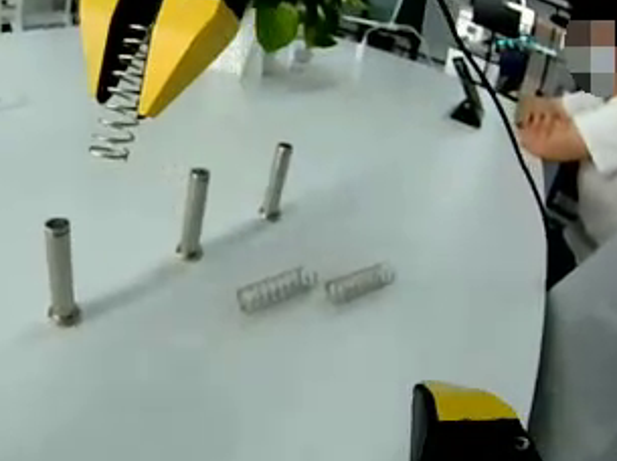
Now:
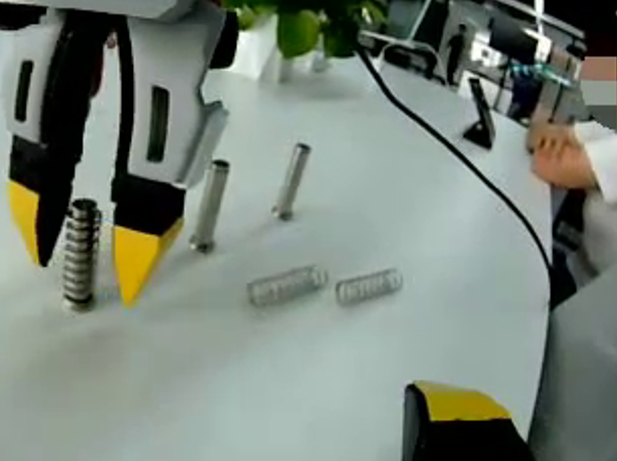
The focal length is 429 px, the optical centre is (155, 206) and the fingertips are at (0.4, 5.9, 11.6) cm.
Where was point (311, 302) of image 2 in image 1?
[301, 303]
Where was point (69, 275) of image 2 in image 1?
[53, 294]
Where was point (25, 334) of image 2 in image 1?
[15, 350]
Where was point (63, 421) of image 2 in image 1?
[57, 433]
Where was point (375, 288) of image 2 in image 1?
[366, 284]
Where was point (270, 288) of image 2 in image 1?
[259, 292]
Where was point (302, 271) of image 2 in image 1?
[291, 273]
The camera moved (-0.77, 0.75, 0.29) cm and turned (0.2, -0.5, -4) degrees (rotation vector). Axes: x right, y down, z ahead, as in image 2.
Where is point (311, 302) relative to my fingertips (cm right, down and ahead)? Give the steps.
Same point in image 1: (301, 303)
Lens distortion: too large to triangulate
Depth ≈ 23.3 cm
Right of the camera ≈ 9.0 cm
Down from the camera ≈ 5.5 cm
Offset = (right, down, depth) - fingertips = (9.0, 5.5, 23.3) - (0.4, 5.9, 11.6) = (8.6, -0.4, 11.7) cm
Between the fingers? no
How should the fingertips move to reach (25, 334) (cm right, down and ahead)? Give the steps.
Same point in image 1: (15, 350)
Lens distortion: too large to triangulate
Depth ≈ 18.6 cm
Right of the camera ≈ -6.0 cm
Down from the camera ≈ 5.9 cm
Offset = (right, down, depth) - fingertips = (-6.0, 5.9, 18.6) - (0.4, 5.9, 11.6) = (-6.4, 0.0, 7.0) cm
Between the fingers? no
